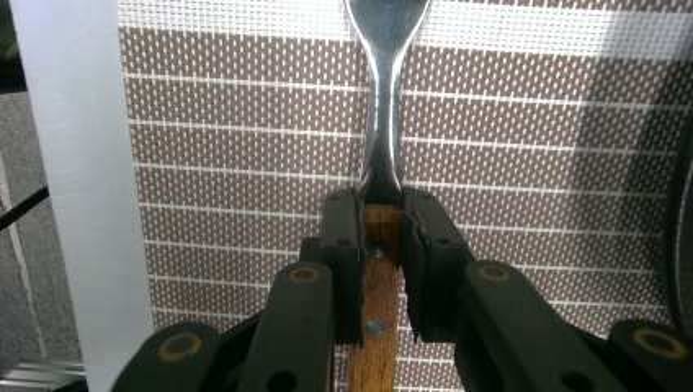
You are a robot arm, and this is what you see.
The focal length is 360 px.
The distance of the fork located at (383, 123) from the point at (236, 82) is about 0.042 m.
The front-to-back separation from the fork located at (383, 123) back to the point at (188, 278) is 0.021 m.
The range from the camera to the point at (396, 293) is 0.086 m.
The depth of the point at (424, 103) is 0.099 m.
Given the point at (236, 82) and the point at (30, 167), the farther one from the lens is the point at (30, 167).
